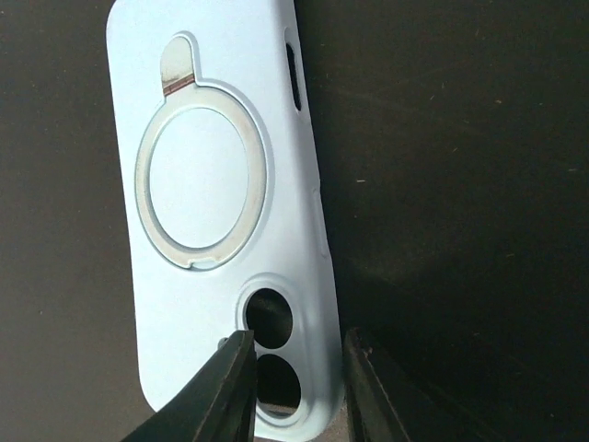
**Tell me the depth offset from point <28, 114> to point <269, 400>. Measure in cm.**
approx. -10.1 cm

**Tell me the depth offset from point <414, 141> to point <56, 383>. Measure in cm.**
approx. 9.8 cm

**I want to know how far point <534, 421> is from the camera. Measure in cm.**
approx. 7.7 cm

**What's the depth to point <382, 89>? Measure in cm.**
approx. 9.2 cm

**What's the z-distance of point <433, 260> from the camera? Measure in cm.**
approx. 8.7 cm

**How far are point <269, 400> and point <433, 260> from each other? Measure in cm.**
approx. 5.6 cm

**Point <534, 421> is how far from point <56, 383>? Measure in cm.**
approx. 21.1 cm

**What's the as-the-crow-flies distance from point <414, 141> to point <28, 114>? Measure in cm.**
approx. 20.8 cm

